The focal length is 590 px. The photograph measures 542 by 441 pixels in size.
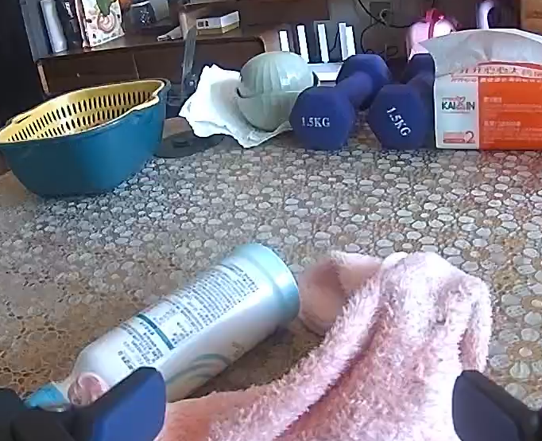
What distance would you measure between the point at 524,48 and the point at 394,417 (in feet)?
1.331

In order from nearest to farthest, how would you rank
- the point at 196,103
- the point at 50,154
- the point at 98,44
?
the point at 50,154, the point at 196,103, the point at 98,44

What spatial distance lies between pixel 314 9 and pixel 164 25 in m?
0.693

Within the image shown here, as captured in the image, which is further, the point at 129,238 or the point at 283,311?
the point at 129,238

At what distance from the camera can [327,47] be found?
1.974 m

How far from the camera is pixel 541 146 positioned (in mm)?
493

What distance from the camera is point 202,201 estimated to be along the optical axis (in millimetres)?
517

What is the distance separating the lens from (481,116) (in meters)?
0.497

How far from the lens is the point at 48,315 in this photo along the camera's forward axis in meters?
0.395

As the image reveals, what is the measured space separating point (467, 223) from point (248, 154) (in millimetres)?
258

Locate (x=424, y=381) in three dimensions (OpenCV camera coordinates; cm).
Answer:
(5.3, 5.5, 19.4)

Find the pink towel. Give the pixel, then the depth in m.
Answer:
(388, 375), 0.195 m

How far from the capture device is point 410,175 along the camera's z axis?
0.495 meters

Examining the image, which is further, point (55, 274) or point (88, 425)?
point (55, 274)

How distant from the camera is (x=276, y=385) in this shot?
0.202m

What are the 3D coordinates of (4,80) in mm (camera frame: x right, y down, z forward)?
(-1300, -683, 2619)

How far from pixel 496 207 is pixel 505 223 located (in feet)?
0.087

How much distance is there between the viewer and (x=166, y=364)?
0.275m
